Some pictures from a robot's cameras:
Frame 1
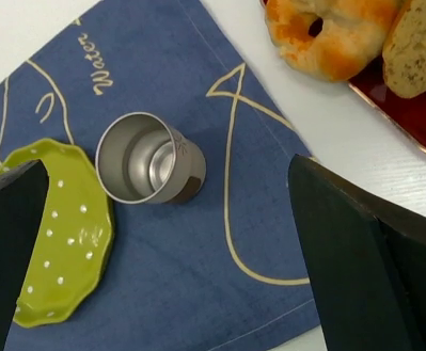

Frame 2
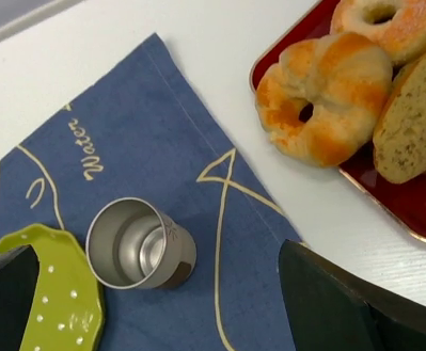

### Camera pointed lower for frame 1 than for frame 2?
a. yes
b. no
a.

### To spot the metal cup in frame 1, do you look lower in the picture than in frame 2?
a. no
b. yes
a.

